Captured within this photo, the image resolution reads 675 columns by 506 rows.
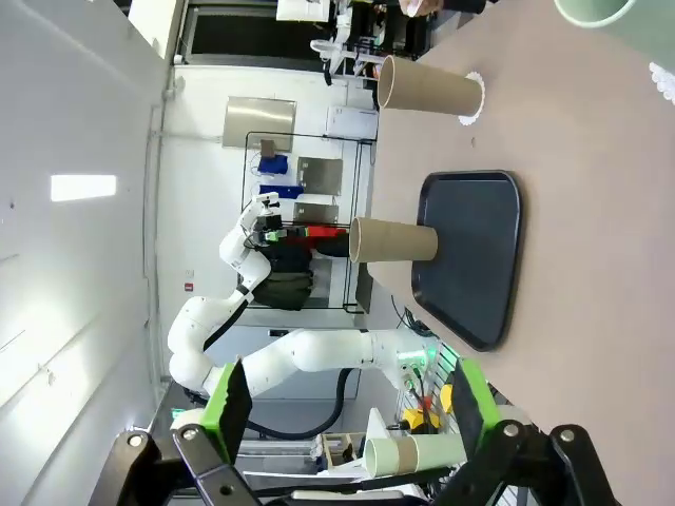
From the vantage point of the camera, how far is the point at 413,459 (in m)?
0.700

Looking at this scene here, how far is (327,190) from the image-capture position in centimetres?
433.6

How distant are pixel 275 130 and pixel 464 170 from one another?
387.2 centimetres

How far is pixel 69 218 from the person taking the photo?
7.213ft

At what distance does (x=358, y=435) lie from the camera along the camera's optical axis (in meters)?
3.468

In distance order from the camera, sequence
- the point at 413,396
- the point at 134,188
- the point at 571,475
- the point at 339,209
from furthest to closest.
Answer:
the point at 339,209 → the point at 134,188 → the point at 413,396 → the point at 571,475

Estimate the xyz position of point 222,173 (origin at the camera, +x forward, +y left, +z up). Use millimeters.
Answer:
(4114, 1346, 1048)

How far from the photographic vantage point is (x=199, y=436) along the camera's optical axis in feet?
0.313

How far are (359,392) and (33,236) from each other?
3801 millimetres

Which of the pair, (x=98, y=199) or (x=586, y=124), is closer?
(x=586, y=124)

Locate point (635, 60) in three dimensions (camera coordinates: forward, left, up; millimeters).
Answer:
(251, -289, 201)

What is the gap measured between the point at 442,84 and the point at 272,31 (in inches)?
173.73

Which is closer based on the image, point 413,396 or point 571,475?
point 571,475

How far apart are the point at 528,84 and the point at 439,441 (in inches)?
27.22

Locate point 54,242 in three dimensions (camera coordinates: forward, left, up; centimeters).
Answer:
(201.8, 189.0, 14.9)

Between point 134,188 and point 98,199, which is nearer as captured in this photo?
point 98,199

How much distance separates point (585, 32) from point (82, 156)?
2997 millimetres

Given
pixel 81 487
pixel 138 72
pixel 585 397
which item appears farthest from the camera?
pixel 138 72

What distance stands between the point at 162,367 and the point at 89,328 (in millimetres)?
2094

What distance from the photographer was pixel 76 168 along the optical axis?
2226mm

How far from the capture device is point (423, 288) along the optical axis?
76.8cm

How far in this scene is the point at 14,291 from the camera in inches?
62.07

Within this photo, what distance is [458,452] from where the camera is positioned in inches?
28.70
